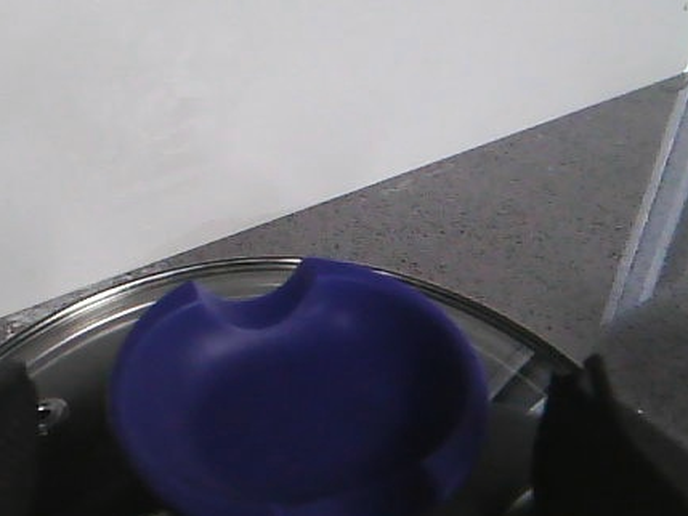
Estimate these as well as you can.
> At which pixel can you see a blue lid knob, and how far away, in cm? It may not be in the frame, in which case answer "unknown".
(302, 401), 13.6cm
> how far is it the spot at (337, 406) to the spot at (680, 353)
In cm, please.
34.3
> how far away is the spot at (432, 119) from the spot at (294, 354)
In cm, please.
42.6
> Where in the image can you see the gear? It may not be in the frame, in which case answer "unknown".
unknown
